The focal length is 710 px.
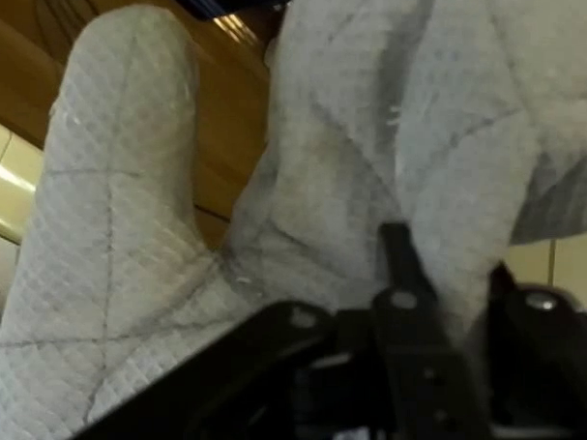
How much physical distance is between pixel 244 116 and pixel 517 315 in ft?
5.99

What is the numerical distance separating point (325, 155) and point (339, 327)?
0.164 ft

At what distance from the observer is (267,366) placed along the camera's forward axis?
10.8cm

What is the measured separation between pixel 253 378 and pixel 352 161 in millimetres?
71

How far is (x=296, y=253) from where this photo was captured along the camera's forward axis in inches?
6.73

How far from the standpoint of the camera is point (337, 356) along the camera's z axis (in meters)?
0.12

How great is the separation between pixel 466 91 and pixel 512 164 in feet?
0.06

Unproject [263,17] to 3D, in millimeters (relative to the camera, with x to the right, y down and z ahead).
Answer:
(-86, -581, 2017)

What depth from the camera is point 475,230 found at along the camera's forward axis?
139 mm

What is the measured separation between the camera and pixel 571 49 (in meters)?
0.14

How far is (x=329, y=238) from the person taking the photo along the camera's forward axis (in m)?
0.17

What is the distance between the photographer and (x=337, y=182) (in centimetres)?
16.4

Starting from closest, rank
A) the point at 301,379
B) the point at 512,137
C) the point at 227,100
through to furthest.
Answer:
the point at 301,379 → the point at 512,137 → the point at 227,100

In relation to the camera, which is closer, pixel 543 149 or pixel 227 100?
pixel 543 149

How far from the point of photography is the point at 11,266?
0.39m

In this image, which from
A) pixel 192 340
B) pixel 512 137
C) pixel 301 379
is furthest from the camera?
pixel 192 340

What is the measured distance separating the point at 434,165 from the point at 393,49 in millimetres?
27

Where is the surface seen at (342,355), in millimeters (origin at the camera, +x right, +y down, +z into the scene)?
(8, 23, 121)

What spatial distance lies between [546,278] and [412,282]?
1.26 meters

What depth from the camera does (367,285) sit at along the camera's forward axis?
163mm

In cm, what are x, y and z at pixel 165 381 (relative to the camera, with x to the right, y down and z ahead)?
(-1.9, 2.4, 10.5)

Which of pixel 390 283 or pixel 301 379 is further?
pixel 390 283
